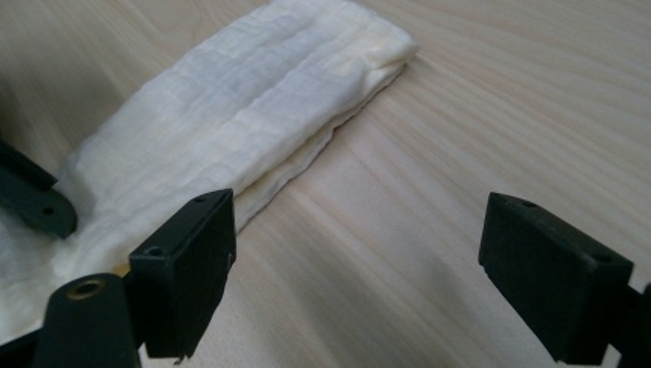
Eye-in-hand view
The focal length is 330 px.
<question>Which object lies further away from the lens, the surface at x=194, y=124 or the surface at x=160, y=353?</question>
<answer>The surface at x=194, y=124, I'd say.</answer>
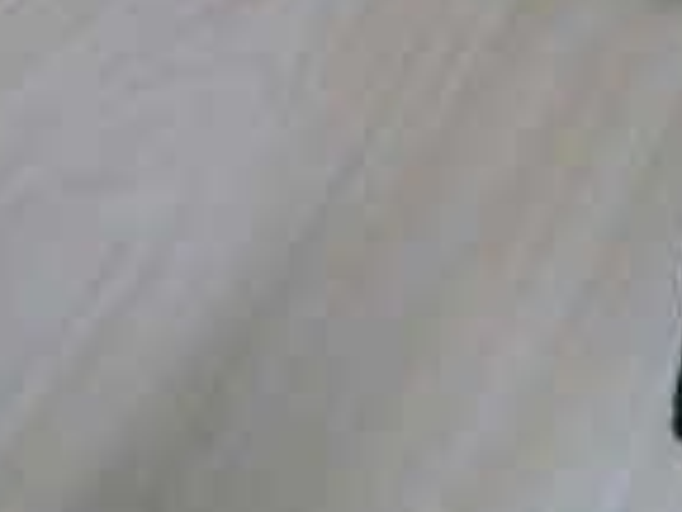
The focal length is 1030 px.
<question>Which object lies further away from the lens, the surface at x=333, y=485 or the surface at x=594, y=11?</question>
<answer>The surface at x=594, y=11, I'd say.</answer>
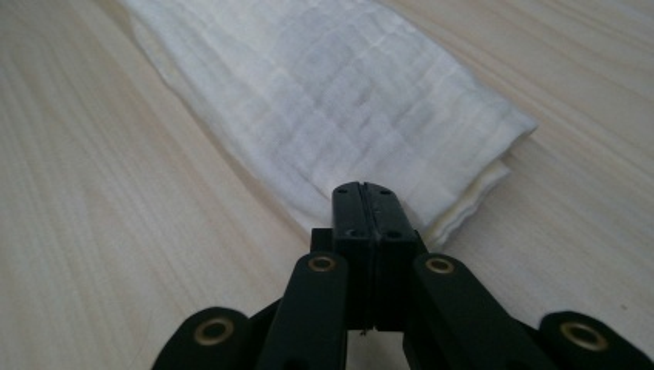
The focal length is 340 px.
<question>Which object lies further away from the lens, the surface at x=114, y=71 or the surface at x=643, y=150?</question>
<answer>The surface at x=114, y=71, I'd say.</answer>
